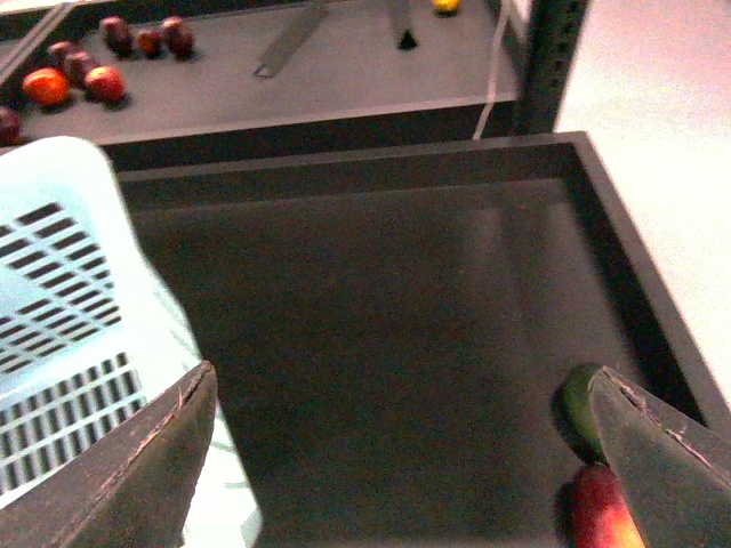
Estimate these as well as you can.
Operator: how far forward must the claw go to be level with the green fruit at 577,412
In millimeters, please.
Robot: 260 mm
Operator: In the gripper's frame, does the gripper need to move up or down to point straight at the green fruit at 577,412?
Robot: down
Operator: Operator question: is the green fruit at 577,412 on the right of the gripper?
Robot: yes
